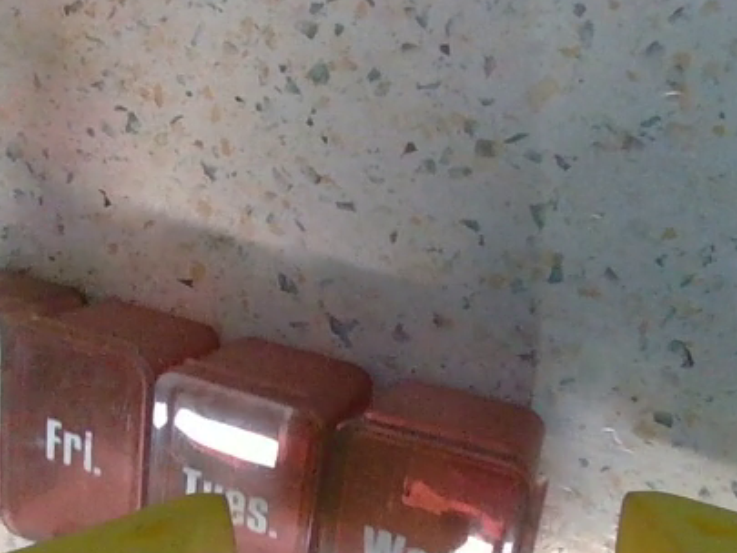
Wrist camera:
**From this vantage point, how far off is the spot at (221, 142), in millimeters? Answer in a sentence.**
In this image, the depth of the spot at (221, 142) is roughly 122 millimeters.

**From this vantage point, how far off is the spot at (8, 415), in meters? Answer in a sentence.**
The range from the camera to the spot at (8, 415) is 0.118 meters.

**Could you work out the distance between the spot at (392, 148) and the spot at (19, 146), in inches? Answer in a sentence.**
The spot at (392, 148) and the spot at (19, 146) are 2.9 inches apart.

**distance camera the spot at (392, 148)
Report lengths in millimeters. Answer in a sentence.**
The estimated depth of the spot at (392, 148) from the camera is 111 millimeters.

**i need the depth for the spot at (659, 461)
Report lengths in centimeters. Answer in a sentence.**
The estimated depth of the spot at (659, 461) from the camera is 10.6 centimeters.

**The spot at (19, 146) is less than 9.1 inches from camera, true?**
Yes.

